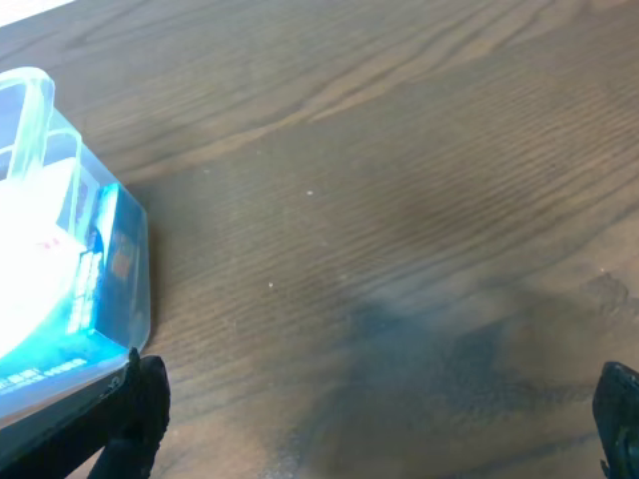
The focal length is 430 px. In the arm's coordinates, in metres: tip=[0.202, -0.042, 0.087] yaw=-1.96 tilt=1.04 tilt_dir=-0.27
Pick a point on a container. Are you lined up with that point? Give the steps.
Container: at (55, 304)
Spot straight below the gripper: (428, 459)
Error right in the picture ~ -0.175 m
Error up in the picture ~ 0.066 m
Picture right, in the arm's axes = (cos(yaw), sin(yaw)) = (cos(-1.96), sin(-1.96)) = (-0.379, -0.925)
Picture up, in the arm's axes = (-sin(yaw), cos(yaw)) = (0.925, -0.379)
Move = error right * picture right + error up * picture up = -0.175 * (-0.379, -0.925) + 0.066 * (0.925, -0.379) = (0.127, 0.137) m
Goal = tip + move = (0.202, -0.042) + (0.127, 0.137) = (0.329, 0.095) m
Length of the move = sqrt(0.127**2 + 0.137**2) = 0.187 m
Lined up (within 0.02 m)? 0.187 >= 0.02, so no
